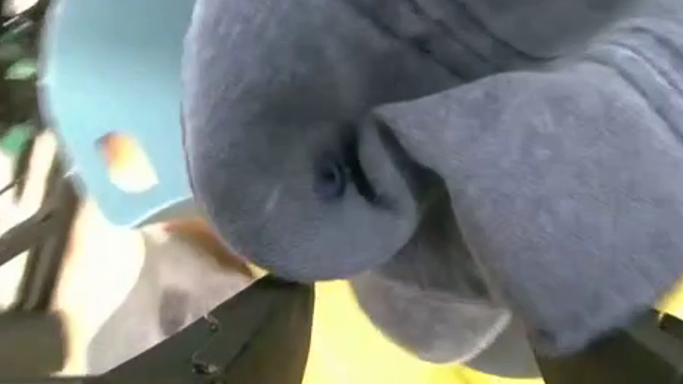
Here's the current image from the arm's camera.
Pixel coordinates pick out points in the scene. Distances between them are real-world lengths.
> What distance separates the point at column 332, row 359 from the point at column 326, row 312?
Around 3.0 centimetres
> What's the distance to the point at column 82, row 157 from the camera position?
Around 31.3 centimetres
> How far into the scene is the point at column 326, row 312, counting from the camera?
Around 31.6 centimetres
